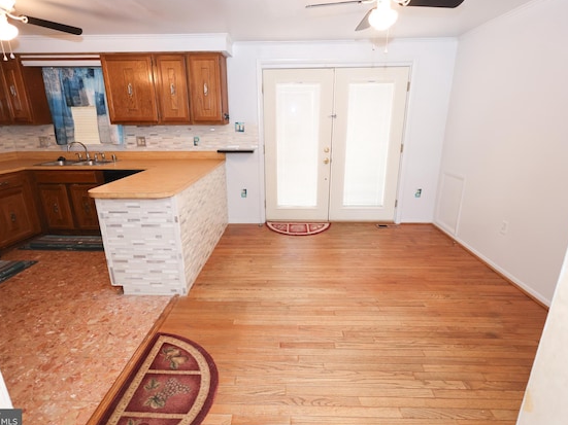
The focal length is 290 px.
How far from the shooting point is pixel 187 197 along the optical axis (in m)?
2.56

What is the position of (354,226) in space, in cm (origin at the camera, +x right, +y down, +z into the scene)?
(100, 21, 416)

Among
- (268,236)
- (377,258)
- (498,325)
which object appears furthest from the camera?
(268,236)

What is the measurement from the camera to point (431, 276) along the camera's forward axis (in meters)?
2.86

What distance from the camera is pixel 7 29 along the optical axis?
212 centimetres

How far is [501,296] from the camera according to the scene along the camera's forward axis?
2540 mm

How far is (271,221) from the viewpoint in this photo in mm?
4342

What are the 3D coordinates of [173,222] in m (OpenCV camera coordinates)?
(-0.89, 0.08, 2.34)

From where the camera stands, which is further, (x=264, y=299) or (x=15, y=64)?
(x=15, y=64)

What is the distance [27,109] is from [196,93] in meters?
2.18

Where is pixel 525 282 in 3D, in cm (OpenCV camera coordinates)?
(215, 63, 262)

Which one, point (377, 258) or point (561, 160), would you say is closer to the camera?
point (561, 160)

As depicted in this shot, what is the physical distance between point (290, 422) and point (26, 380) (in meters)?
1.54

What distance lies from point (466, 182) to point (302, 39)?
8.64 feet

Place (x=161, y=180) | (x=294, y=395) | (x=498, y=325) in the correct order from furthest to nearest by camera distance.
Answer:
(x=161, y=180)
(x=498, y=325)
(x=294, y=395)

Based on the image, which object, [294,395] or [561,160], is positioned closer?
[294,395]

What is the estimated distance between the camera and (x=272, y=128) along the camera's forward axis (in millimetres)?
3955

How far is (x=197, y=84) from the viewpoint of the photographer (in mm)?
3467

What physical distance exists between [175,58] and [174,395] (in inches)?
135

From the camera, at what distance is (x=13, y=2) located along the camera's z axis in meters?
2.28

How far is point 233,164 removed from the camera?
13.4 ft

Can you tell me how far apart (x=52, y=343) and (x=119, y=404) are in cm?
81

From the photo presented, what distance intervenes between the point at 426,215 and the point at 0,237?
5321 millimetres
